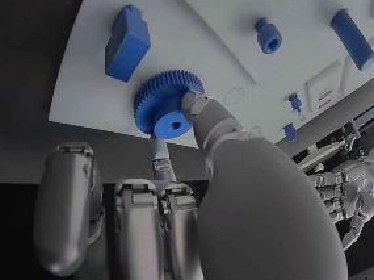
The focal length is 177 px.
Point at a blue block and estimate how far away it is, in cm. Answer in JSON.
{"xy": [127, 41], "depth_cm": 6.0}
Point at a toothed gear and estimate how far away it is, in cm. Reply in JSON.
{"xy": [168, 102], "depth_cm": 12.2}
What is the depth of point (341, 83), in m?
0.228
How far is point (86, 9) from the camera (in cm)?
6.0
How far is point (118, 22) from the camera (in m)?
0.066
